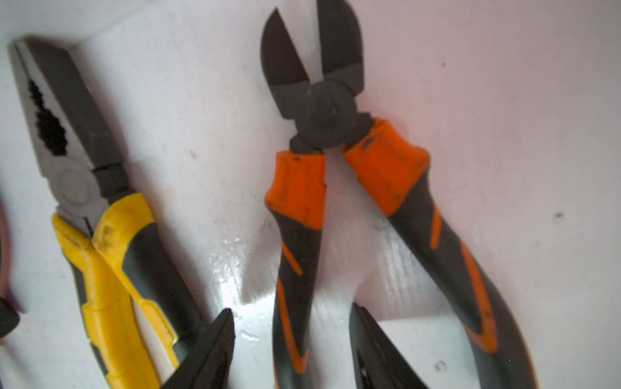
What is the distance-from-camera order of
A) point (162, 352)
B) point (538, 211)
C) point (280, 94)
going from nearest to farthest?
point (280, 94)
point (538, 211)
point (162, 352)

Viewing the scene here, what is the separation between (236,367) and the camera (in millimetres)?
118

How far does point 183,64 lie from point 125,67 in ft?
0.075

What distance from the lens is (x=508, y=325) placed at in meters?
0.075

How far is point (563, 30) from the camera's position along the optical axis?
0.070 metres

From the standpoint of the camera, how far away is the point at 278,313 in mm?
80

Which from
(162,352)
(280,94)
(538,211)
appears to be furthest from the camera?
(162,352)

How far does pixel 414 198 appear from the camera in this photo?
0.223 feet

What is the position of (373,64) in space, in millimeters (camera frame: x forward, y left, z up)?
(76, -20, 40)

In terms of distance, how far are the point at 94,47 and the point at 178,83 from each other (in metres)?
0.033

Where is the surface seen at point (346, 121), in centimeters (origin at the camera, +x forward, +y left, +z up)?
(6.4, -1.0, 1.9)

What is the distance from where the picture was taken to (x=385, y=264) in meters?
0.096

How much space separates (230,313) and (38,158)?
0.283ft

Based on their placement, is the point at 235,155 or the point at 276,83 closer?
the point at 276,83

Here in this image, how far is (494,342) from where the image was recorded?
76 millimetres

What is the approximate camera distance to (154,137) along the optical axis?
0.087m

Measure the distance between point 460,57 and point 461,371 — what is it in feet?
0.398

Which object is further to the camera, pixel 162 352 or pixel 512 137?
pixel 162 352

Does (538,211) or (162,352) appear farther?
(162,352)

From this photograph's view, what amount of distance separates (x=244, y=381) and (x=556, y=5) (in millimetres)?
186

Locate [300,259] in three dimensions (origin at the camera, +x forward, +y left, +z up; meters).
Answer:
(0.074, 0.004, -0.019)

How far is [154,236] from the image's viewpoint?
90 millimetres

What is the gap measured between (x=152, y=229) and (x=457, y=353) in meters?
0.140
